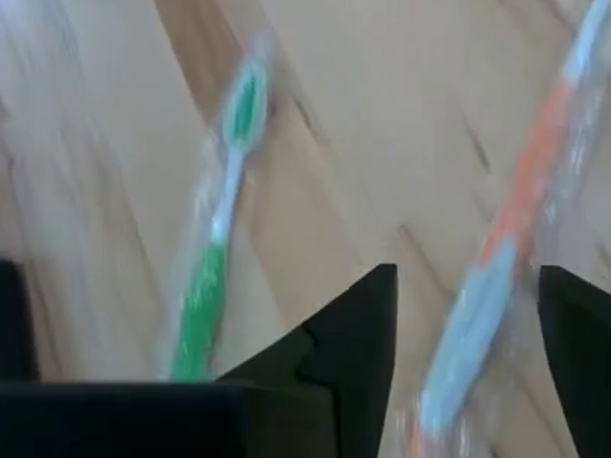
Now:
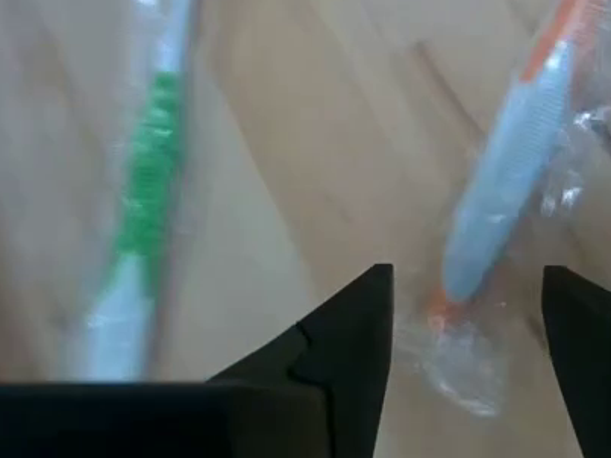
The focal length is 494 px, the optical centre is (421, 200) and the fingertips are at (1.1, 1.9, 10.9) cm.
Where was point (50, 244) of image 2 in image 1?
[116, 363]
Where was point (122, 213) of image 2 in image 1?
[175, 353]
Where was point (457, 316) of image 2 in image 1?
[432, 452]
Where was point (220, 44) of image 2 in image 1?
[256, 223]
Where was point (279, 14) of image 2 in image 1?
[301, 201]
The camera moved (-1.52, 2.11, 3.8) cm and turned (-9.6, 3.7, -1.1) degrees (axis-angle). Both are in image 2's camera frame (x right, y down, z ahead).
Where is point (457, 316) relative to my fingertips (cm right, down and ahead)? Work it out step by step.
Match in image 1: (432, 452)
Lens distortion: small
Without the rotation = (432, 452) rotated by (9.6, -3.7, 1.1) degrees = (397, 355)
Shift in x = 397 - 457 = -60 px
Pixels from centre = 397 - 421 = -24 px
Depth = (focal length * move right - pixels from centre * move ahead) / shift = (494 * (-1.52) - (-24) * 3.8) / (-60) = (-750.88 - (-91.2)) / (-60) = -659.68 / (-60) = 11.0 cm
Right of the camera = (x - centre x) * depth / focal length = (457 - 421) * 11.0 / 494 = 0.8 cm
Down from the camera = (y - centre y) * depth / focal length = (316 - 200) * 11.0 / 494 = 2.6 cm
From the fingertips = (right, down, depth) - fingertips = (0.8, 2.6, 11.0) - (1.1, 1.9, 10.9) = (-0.3, 0.7, 0.1) cm
Between the fingers? yes
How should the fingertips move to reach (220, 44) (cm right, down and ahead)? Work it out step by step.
Match in image 1: (256, 223)
Lens distortion: small
Without the rotation = (256, 223) rotated by (9.6, -3.7, 1.1) degrees = (219, 136)
Shift in y = 136 - 44 = 92 px
Pixels from centre = 136 - 200 = -64 px
Depth = (focal length * move down - pixels from centre * move ahead) / shift = (494 * 2.11 - (-64) * 3.8) / 92 = (1042.34 - (-243.2)) / 92 = 1285.54 / 92 = 14.0 cm
Right of the camera = (x - centre x) * depth / focal length = (220 - 421) * 14.0 / 494 = -5.7 cm
Down from the camera = (y - centre y) * depth / focal length = (44 - 200) * 14.0 / 494 = -4.4 cm
From the fingertips = (right, down, depth) - fingertips = (-5.7, -4.4, 14.0) - (1.1, 1.9, 10.9) = (-6.8, -6.3, 3.1) cm
Between the fingers? no
